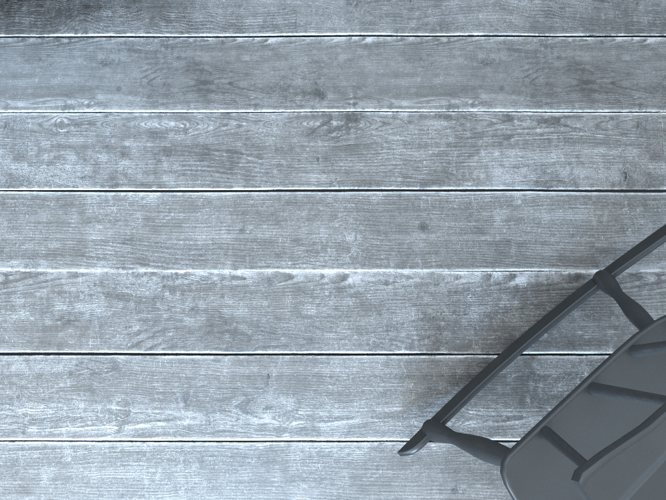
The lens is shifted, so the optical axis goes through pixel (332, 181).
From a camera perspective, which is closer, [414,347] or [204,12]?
[414,347]

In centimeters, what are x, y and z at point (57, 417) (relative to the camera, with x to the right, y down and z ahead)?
(-57, 49, 118)

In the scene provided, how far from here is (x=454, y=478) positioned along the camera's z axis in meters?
1.17

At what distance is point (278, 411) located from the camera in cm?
118

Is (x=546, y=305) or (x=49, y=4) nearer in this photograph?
(x=546, y=305)

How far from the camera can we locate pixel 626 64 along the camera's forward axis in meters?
1.27

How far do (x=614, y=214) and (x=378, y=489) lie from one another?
759 mm

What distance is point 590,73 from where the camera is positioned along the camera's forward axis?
127cm

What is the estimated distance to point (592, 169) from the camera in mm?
1241

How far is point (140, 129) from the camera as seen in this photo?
125cm

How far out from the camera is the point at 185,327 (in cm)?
120

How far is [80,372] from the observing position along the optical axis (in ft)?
3.91

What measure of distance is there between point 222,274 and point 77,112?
48 centimetres

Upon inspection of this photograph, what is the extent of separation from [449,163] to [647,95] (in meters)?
0.46

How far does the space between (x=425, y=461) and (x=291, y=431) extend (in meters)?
0.28

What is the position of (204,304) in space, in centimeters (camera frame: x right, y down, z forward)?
(-27, 26, 121)

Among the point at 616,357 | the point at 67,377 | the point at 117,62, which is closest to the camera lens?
the point at 616,357

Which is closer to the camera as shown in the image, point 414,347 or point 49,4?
point 414,347

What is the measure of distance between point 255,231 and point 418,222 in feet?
1.14

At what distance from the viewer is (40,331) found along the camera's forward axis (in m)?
1.20

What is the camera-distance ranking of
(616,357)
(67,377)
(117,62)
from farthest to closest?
(117,62), (67,377), (616,357)

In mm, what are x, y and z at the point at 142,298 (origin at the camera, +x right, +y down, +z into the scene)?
(-402, 247, 1211)

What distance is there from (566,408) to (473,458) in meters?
0.42
